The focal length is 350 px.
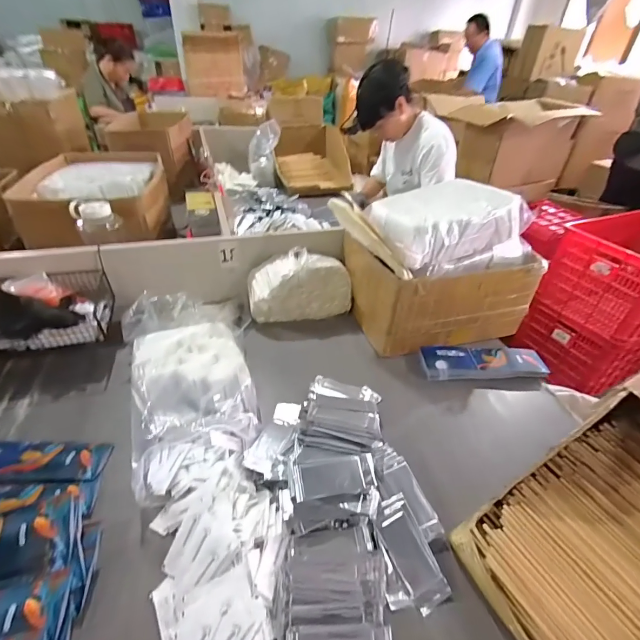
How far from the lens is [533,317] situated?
66.21 inches

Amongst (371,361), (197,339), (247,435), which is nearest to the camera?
(247,435)

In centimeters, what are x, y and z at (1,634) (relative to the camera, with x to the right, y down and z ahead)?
(-36.1, 35.8, 40.2)

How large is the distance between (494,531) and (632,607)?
151mm

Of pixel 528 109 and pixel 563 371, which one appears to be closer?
pixel 563 371

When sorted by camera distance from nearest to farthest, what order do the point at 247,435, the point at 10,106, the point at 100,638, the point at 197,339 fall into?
the point at 100,638 < the point at 247,435 < the point at 197,339 < the point at 10,106

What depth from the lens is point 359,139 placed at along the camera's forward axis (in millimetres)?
2225

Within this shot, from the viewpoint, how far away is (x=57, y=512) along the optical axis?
0.473m

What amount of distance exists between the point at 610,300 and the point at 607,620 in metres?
1.328

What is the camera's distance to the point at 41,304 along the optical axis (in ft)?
2.307

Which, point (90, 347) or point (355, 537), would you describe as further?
point (90, 347)

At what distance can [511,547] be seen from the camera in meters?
0.464

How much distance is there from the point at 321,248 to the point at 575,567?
2.521 feet

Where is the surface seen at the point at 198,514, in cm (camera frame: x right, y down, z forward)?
(-17.2, 27.5, 50.1)

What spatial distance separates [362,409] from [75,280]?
0.690 meters

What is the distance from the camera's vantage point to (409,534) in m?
0.508

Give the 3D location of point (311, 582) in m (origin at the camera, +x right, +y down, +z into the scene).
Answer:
(-0.011, 0.331, 0.447)

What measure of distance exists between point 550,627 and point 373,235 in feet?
2.111

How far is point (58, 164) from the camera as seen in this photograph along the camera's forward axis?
44.36 inches

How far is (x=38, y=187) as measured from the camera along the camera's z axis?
3.209 ft

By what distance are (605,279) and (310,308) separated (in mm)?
1219

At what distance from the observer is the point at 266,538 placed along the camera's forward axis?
0.476 meters

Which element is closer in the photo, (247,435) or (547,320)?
(247,435)
